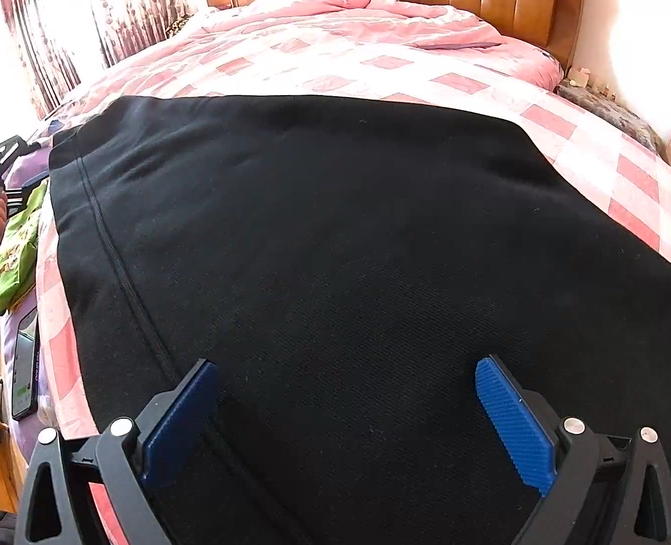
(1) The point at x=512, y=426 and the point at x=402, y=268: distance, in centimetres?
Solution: Just about 9.0 centimetres.
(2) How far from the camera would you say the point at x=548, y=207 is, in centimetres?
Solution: Its depth is about 14.6 centimetres.
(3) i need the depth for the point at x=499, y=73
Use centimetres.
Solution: About 32.9 centimetres from the camera.
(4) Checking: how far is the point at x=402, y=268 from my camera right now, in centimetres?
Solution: The camera is 14.7 centimetres from the point at x=402, y=268.
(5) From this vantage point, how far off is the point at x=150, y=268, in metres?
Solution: The camera is 0.171 metres from the point at x=150, y=268.
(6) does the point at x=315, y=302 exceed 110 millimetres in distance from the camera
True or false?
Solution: true
